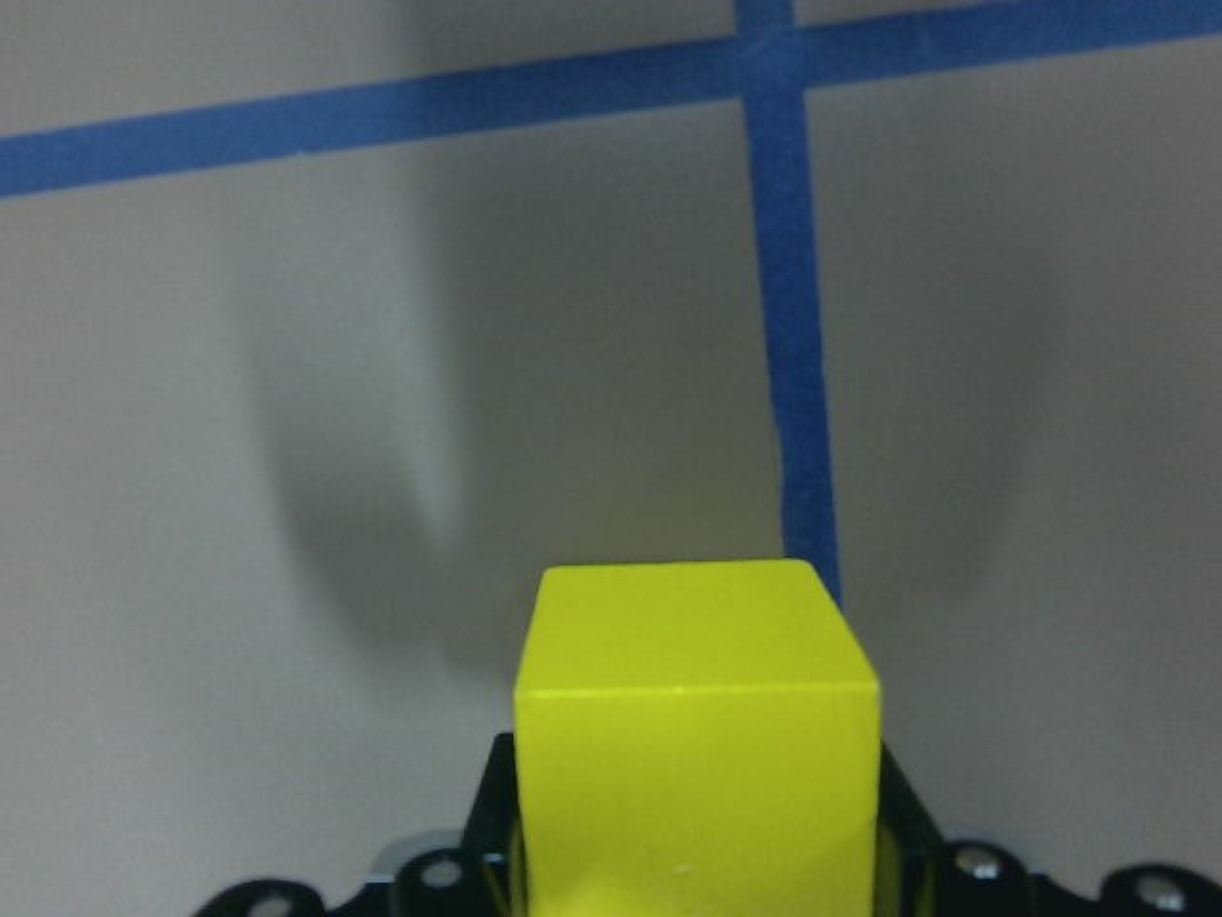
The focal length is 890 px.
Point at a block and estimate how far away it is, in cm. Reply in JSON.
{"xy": [697, 698], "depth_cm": 12.6}
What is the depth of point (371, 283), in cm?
15.7
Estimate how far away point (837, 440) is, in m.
0.16
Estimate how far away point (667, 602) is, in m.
0.15
